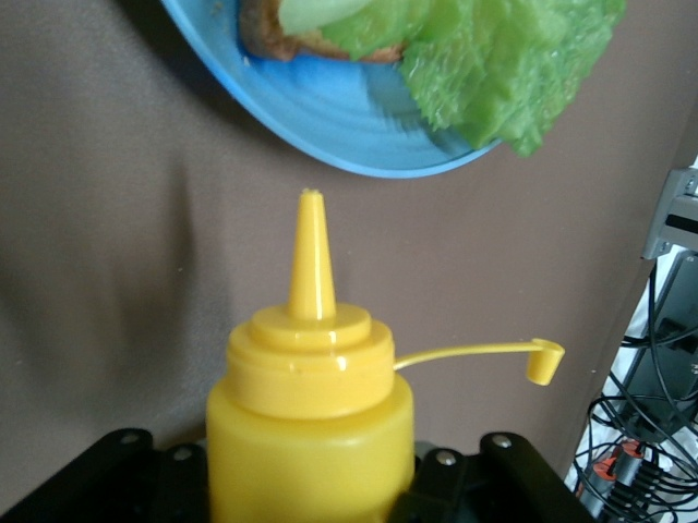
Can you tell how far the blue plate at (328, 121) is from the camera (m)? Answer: ~0.157 m
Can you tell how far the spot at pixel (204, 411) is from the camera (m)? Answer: ~0.190 m
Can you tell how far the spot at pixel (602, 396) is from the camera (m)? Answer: ~0.478 m
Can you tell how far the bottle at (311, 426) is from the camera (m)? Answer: ~0.084 m
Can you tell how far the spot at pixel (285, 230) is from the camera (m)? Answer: ~0.176 m
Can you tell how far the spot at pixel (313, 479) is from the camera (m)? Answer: ~0.081 m
